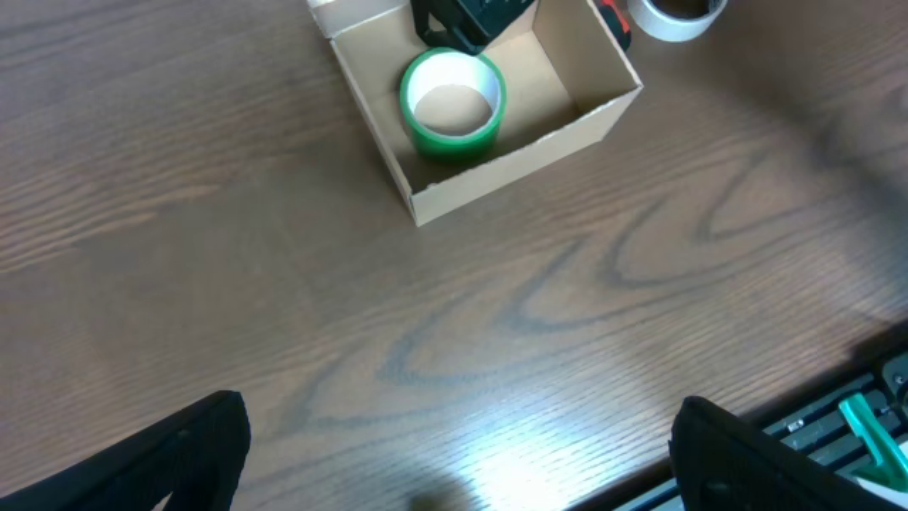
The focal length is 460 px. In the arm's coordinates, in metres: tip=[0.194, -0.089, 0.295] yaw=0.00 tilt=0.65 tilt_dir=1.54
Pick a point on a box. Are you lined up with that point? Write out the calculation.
Box: at (572, 83)
Going straight down, the gripper lands at: (445, 362)
Gap right in the image ≈ 0.113 m
Gap up in the image ≈ 0.251 m
Image right, in the arm's axes = (cos(yaw), sin(yaw)) = (cos(0.00), sin(0.00)) = (1.000, 0.000)
Image up, in the arm's axes = (-sin(yaw), cos(yaw)) = (0.000, 1.000)
Move = gap right × image right + gap up × image up = 0.113 × (1.000, 0.000) + 0.251 × (0.000, 1.000) = (0.113, 0.251) m
Target = tip + move = (0.194, -0.089) + (0.113, 0.251) = (0.307, 0.162) m
Distance to move = √(0.113² + 0.251²) = 0.275 m
Lined up (within 0.02 m)? 0.275 ≥ 0.02, so no
